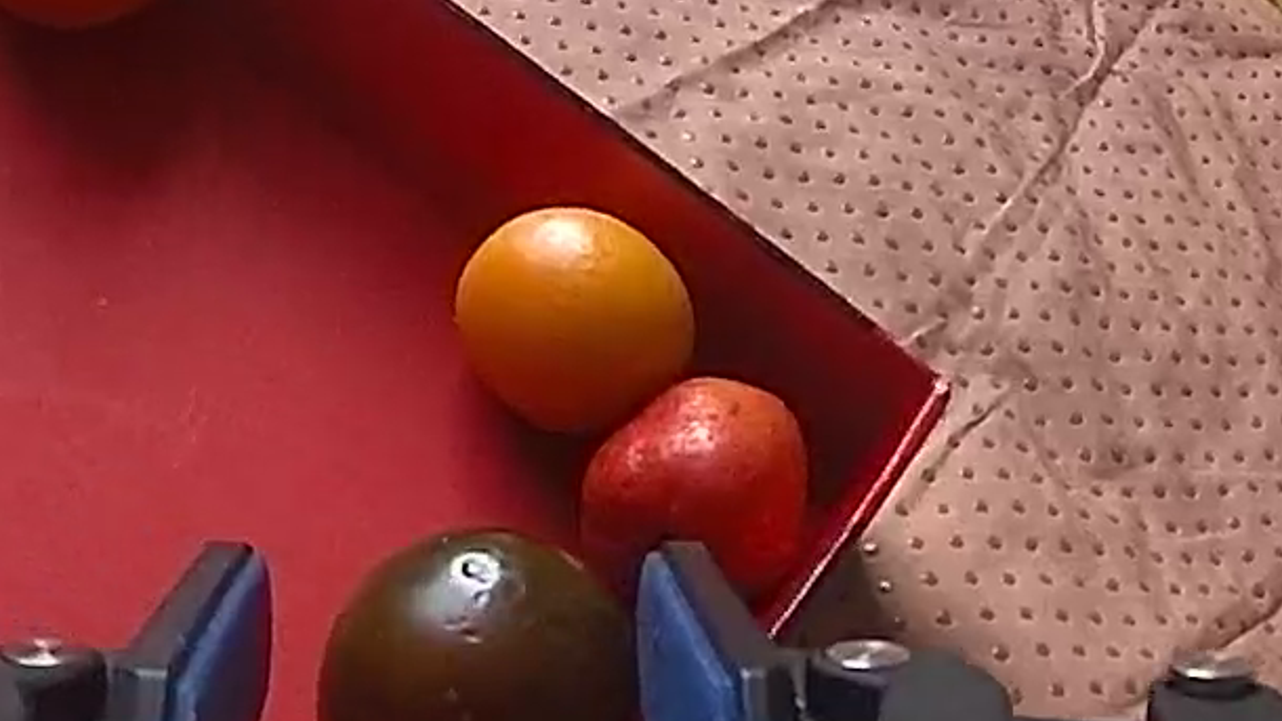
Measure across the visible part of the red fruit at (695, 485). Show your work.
Real size ≈ 2.9 cm
Opposite edges: (584, 475), (809, 496)
Size in the image = sqrt((809 - 584)^2 + (496 - 475)^2) = 226 px
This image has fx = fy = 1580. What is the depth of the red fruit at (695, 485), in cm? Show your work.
Distance = focal length * real size / size in the image = 1580 * 2.9 / 226 = 20.3 cm
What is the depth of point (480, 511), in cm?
20.7
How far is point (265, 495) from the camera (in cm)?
20.2
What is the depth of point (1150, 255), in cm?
28.3
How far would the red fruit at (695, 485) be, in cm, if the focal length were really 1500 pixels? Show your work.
Distance = focal length * real size / size in the image = 1500 * 2.9 / 226 = 19.2 cm
